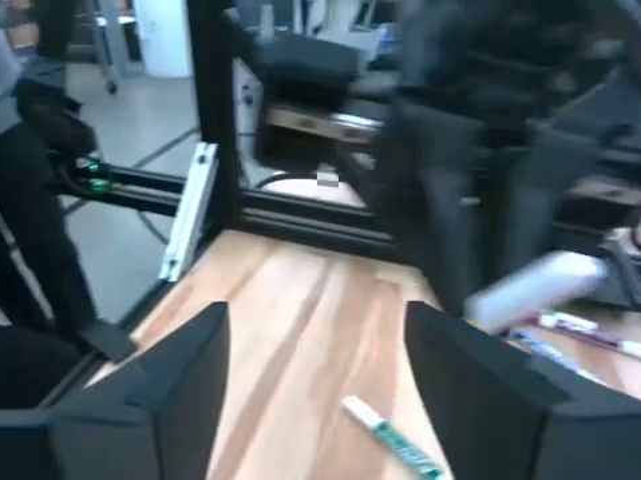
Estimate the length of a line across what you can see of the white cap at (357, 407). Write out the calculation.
Actual span ≈ 3.0 cm
Edge pixels: (345, 397), (378, 425)
Span in the image = √((378 - 345)² + (425 - 397)²) = 43 px
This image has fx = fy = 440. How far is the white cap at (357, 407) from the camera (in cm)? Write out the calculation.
Depth = focal length · actual span / span in the image = 440 · 3.0 / 43 = 30.7 cm
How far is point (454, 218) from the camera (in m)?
0.152
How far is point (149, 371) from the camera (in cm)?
7.0
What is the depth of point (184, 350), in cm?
7.8
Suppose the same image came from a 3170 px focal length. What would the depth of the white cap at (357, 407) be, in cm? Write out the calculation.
Depth = focal length · actual span / span in the image = 3170 · 3.0 / 43 = 221.2 cm
